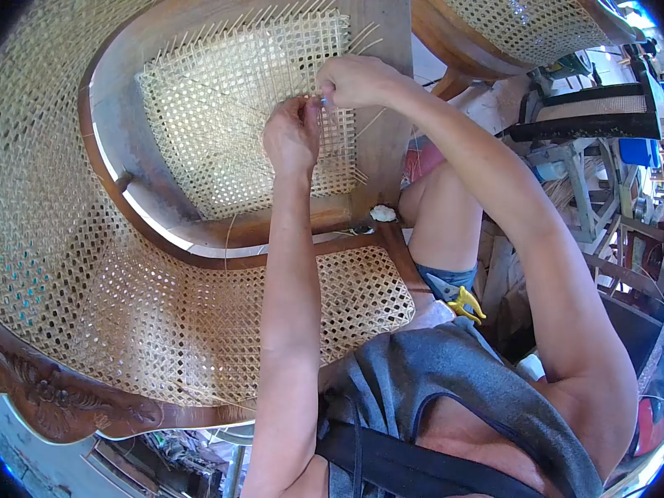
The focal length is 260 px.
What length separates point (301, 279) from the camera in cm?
30.8

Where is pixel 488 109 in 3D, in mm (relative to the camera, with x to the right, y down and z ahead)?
(675, -603, 823)

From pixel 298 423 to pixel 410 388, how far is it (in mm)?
134

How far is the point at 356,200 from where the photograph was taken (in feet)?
1.723

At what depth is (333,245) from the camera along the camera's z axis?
0.521 meters

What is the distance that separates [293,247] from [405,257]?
26.3 cm

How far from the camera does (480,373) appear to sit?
0.658ft

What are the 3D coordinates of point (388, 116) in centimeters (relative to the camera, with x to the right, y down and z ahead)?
(9.6, -22.5, 38.2)

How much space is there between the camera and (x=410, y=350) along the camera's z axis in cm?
31.7

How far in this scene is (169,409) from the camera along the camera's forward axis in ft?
0.931

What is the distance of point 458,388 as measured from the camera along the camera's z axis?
0.216 metres

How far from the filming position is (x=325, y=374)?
0.372m

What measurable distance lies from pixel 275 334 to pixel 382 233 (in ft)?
1.074

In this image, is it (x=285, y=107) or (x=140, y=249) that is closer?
(x=285, y=107)

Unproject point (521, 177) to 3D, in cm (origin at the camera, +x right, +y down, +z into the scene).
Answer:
(20.2, -7.6, 20.9)

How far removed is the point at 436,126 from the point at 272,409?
34.7cm

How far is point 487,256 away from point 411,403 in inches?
35.36

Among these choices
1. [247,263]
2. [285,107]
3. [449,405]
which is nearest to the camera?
[449,405]

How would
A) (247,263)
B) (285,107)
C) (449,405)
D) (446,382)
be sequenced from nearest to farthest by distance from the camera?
(449,405) → (446,382) → (285,107) → (247,263)

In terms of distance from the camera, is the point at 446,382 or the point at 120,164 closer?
the point at 446,382

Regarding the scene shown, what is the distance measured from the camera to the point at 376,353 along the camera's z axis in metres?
0.317

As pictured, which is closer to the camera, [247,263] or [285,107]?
[285,107]

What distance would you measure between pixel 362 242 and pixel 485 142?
33.3 cm
